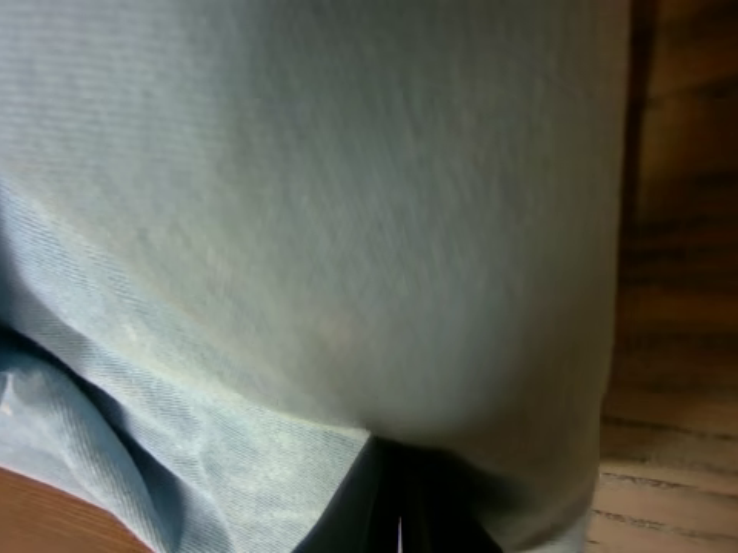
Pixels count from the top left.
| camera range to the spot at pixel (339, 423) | 9.2 centimeters |
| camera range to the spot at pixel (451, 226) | 6.4 centimeters |
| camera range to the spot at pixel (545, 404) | 7.5 centimeters |
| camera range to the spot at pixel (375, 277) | 7.1 centimeters |
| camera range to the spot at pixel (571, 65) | 5.3 centimeters |
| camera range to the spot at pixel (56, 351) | 12.4 centimeters |
